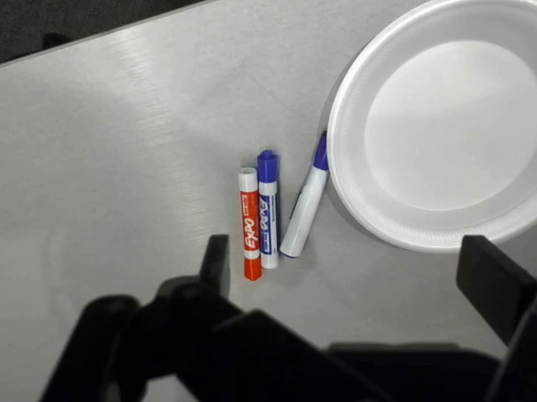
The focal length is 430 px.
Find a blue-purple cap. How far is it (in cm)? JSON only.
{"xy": [267, 157], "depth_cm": 38.2}
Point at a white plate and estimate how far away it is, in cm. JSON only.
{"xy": [468, 123], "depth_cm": 37.2}
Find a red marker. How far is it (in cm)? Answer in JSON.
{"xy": [249, 174], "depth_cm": 38.7}
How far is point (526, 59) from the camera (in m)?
0.35
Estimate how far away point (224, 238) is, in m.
0.15
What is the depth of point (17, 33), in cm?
107.3
